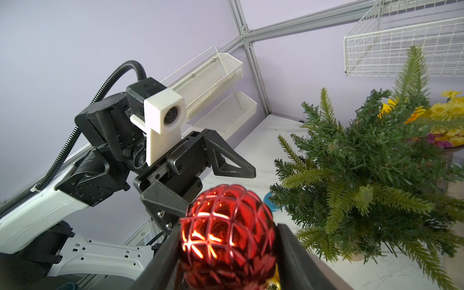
finger-to-red lattice ornament gap: 2.6 centimetres
